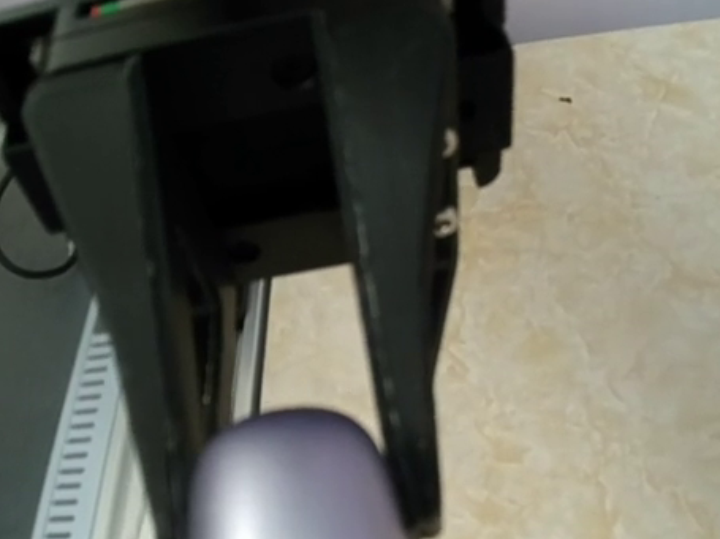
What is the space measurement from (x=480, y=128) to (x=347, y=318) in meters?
0.356

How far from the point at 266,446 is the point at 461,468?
13.62 inches

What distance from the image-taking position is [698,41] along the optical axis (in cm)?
63.6

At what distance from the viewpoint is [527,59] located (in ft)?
2.160

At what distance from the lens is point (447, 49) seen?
12.5 cm

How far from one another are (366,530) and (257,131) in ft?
0.289

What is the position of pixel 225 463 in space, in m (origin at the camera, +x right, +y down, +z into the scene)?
(-0.016, 0.023, 0.094)

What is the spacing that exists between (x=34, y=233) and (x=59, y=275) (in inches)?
2.59

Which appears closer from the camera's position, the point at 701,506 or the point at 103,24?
the point at 103,24

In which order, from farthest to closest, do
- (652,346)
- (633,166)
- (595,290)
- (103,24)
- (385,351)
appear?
1. (633,166)
2. (595,290)
3. (652,346)
4. (103,24)
5. (385,351)

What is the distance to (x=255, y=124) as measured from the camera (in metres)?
0.151

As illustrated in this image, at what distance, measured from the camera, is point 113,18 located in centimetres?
13.8

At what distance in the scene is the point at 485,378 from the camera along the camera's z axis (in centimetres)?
45.9

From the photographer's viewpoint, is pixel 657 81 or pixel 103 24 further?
pixel 657 81

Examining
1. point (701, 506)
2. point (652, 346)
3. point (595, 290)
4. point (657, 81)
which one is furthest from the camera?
point (657, 81)

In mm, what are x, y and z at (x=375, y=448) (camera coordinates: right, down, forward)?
(2, 23, 102)

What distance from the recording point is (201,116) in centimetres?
14.0

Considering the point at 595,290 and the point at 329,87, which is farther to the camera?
the point at 595,290

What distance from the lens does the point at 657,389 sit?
431 mm

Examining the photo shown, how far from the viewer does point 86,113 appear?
0.124m

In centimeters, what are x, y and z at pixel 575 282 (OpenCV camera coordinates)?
(13.3, 0.8, 49.3)

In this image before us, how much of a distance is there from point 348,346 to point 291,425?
396mm

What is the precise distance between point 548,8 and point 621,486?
0.468 meters
